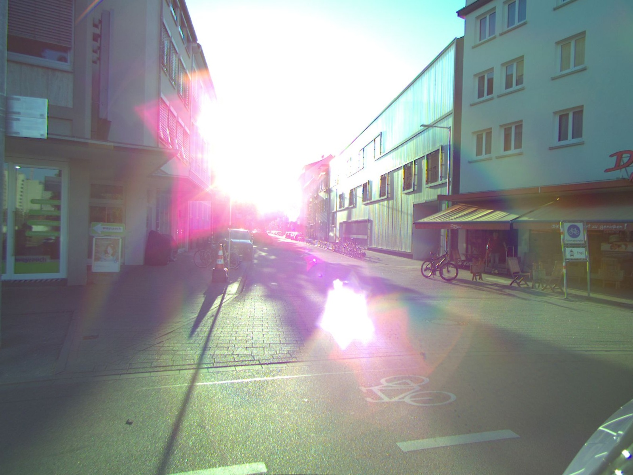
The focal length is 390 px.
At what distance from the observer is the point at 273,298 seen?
9178mm

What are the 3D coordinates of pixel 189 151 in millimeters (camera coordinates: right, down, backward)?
(-8183, -5337, -24869)

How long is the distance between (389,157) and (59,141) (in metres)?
27.2

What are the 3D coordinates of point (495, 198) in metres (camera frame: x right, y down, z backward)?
(8.37, -1.76, -18.91)

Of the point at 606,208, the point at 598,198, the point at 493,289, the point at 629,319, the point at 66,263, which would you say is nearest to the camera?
the point at 629,319

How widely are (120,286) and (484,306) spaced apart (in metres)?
8.67

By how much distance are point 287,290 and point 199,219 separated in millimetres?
19636

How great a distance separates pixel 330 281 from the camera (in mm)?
13381

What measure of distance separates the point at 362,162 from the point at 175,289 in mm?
32391

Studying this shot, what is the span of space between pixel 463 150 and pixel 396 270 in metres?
7.30

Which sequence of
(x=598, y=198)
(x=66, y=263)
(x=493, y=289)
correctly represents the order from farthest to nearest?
(x=598, y=198), (x=493, y=289), (x=66, y=263)

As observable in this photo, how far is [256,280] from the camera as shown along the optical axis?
41.1 ft

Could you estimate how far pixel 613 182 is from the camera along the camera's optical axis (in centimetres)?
1366

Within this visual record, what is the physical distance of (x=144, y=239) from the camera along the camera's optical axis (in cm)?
1448

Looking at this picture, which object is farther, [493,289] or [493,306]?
[493,289]

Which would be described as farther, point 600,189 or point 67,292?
point 600,189

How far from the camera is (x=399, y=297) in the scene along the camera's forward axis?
10565 millimetres

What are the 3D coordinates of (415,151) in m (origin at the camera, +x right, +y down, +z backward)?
(6.61, -5.52, -26.50)

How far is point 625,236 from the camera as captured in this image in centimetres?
1438

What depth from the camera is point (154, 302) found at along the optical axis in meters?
7.95

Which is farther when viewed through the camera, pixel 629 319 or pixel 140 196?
pixel 140 196

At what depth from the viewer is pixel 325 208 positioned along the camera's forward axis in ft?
203

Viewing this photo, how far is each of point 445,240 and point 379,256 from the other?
676 centimetres
